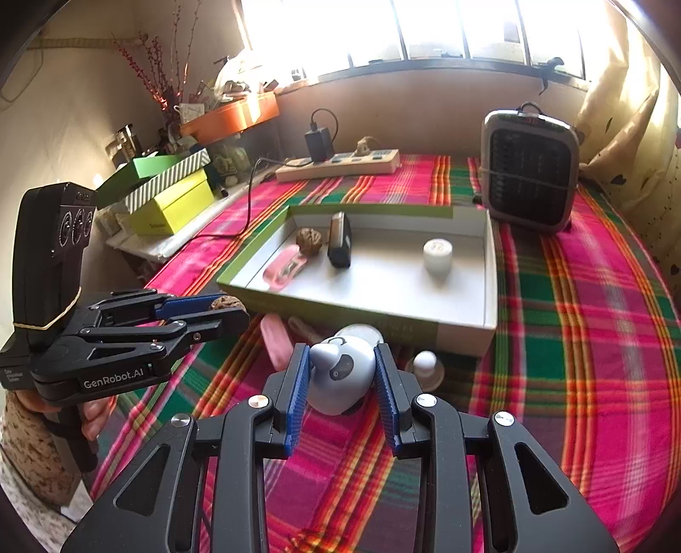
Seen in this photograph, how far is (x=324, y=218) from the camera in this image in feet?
1.027

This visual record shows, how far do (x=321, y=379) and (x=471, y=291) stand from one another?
15.5 centimetres

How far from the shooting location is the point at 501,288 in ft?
0.651

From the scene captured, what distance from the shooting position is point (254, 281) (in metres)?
0.275

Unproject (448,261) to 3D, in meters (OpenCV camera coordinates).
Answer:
(0.097, -0.021, 0.218)

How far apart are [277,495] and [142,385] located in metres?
0.103

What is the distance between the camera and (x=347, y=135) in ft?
1.929

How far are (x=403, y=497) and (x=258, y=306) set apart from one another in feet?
0.619

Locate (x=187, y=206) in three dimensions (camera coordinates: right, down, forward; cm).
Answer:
(-33.2, -17.4, 49.1)

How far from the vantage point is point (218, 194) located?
590 millimetres

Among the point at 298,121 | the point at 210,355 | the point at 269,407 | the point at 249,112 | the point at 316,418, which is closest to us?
the point at 269,407

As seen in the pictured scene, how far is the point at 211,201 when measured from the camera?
55.0 centimetres

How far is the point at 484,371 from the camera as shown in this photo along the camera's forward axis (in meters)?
0.152

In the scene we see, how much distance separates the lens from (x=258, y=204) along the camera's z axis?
17.76 inches

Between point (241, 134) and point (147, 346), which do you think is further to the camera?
point (241, 134)

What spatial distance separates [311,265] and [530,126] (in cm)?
27.8

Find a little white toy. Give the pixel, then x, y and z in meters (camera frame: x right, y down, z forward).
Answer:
[341, 381], at (0.001, 0.041, 0.107)

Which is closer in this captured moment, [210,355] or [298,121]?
[210,355]
